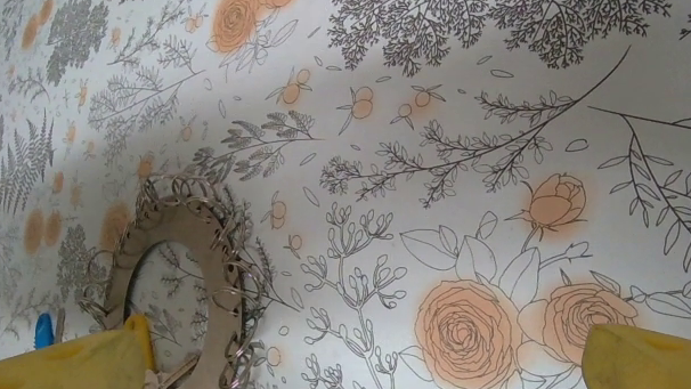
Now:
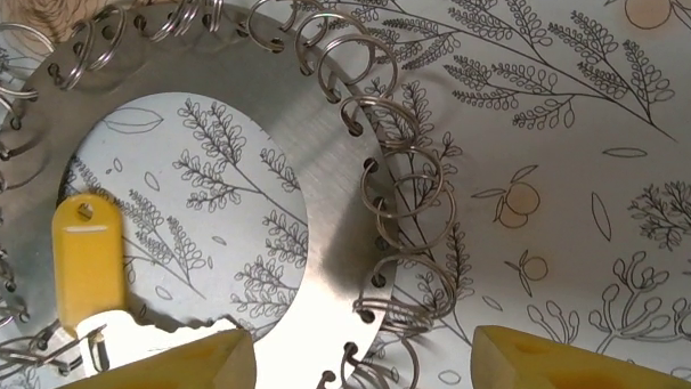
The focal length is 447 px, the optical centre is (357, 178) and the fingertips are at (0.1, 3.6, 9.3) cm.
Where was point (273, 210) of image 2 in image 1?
[195, 280]
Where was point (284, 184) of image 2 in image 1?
[196, 264]
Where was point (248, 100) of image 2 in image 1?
[176, 234]
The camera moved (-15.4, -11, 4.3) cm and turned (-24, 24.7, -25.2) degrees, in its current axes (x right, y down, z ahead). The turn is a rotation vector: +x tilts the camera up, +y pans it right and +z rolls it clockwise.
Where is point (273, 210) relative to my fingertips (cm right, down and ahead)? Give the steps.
In image 1: (195, 280)
Lens distortion: small
With the camera's turn undone = (195, 280) rotated by (24, -24.7, 25.2) degrees = (-85, -69)
Shift in x = -85 - 273 = -358 px
Pixels from centre = -85 - 357 = -442 px
Depth = (focal length * move right - pixels from centre * move ahead) / shift = (447 * (-15.4) - (-442) * 4.3) / (-358) = (-6883.8 - (-1900.6)) / (-358) = -4983.2 / (-358) = 13.9 cm
Right of the camera = (x - centre x) * depth / focal length = (273 - 357) * 13.9 / 447 = -2.6 cm
Down from the camera = (y - centre y) * depth / focal length = (210 - 178) * 13.9 / 447 = 1.0 cm
Offset = (right, down, depth) - fingertips = (-2.6, 1.0, 13.9) - (0.1, 3.6, 9.3) = (-2.7, -2.6, 4.6) cm
Between the fingers? no
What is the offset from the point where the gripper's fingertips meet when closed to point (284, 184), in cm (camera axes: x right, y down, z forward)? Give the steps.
In image 1: (196, 264)
Lens distortion: small
With the camera's turn undone = (196, 264) rotated by (24, -24.7, 25.2) degrees = (-79, -90)
Shift in x = -79 - 284 = -363 px
Pixels from centre = -79 - 357 = -436 px
Depth = (focal length * move right - pixels from centre * move ahead) / shift = (447 * (-15.4) - (-436) * 4.3) / (-363) = (-6883.8 - (-1874.8)) / (-363) = -5009 / (-363) = 13.8 cm
Right of the camera = (x - centre x) * depth / focal length = (284 - 357) * 13.8 / 447 = -2.3 cm
Down from the camera = (y - centre y) * depth / focal length = (184 - 178) * 13.8 / 447 = 0.2 cm
Offset = (right, down, depth) - fingertips = (-2.3, 0.2, 13.8) - (0.1, 3.6, 9.3) = (-2.4, -3.4, 4.5) cm
Between the fingers? no
